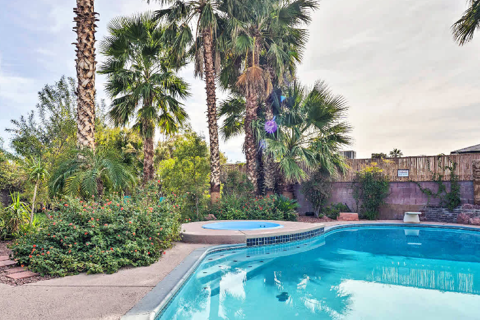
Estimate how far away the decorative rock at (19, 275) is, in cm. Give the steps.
Edge pixels: (5, 275), (38, 274)
Actual size ~ 40.0 cm
Apparent size = sqrt((38 - 5)**2 + (275 - 274)**2) = 33 px
Focal length ~ 370 px
Distance = focal length * actual size / apparent size = 370 * 40.0 / 33 = 448.5 cm
